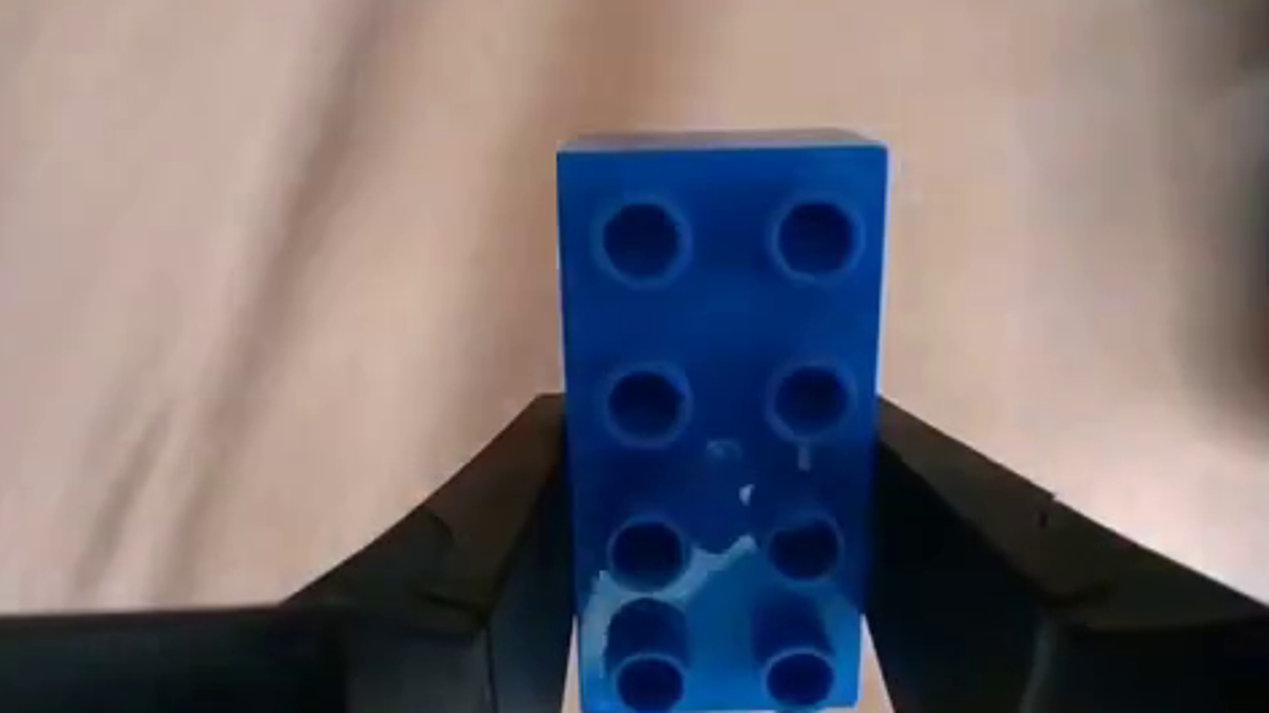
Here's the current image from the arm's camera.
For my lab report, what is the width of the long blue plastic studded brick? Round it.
3 cm
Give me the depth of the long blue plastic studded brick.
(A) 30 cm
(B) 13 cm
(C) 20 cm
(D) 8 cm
(D) 8 cm
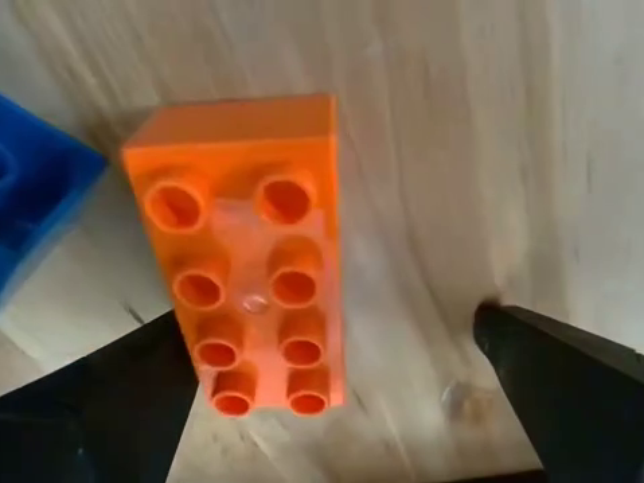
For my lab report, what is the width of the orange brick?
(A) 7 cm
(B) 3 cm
(B) 3 cm
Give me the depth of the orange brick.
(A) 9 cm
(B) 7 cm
(B) 7 cm
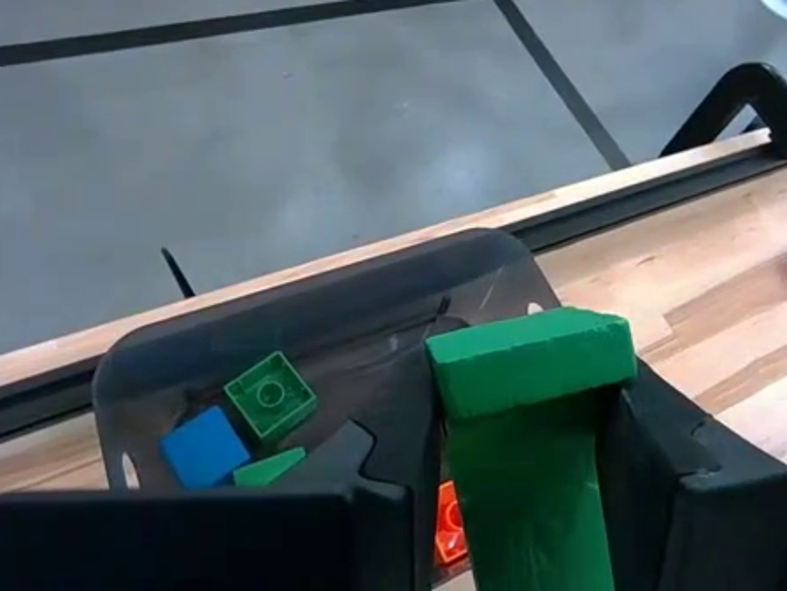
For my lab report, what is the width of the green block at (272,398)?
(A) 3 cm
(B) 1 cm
(A) 3 cm
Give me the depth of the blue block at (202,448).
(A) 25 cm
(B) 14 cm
(A) 25 cm
